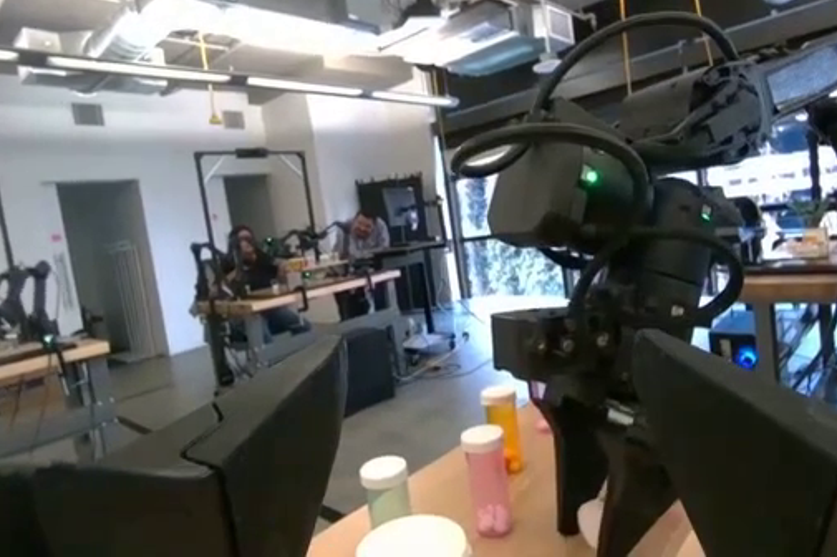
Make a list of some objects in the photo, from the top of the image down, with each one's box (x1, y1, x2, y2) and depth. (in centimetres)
white round lid: [461, 424, 504, 454]; 33.3 cm
pink pill bottle: [461, 424, 512, 537]; 32.8 cm
white round lid: [360, 456, 408, 491]; 30.0 cm

